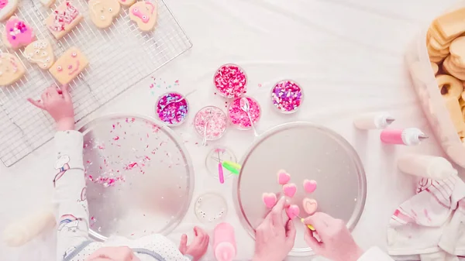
Query: Would you say the round metal tray near (x=301, y=166) sits under 9 feet away from the camera?
(a) Yes
(b) No
Result: a
Query: Kindly provide the distance between the round metal tray near (x=301, y=166) and the glass bowl of sprinkles near (x=172, y=108). Round it.
Result: 1 foot
Query: distance camera the glass bowl of sprinkles near (x=172, y=108)
(a) 3 feet
(b) 5 feet
(c) 10 feet
Result: b
Query: Give the depth of the small glass bowl near (x=286, y=104) relative to the camera.
(a) 3 feet
(b) 5 feet
(c) 2 feet
(d) 1 foot
Result: b
Query: How far apart are pixel (x=412, y=215) and pixel (x=112, y=218) in real space, point to point?
(a) 2 feet
(b) 5 feet
Result: a
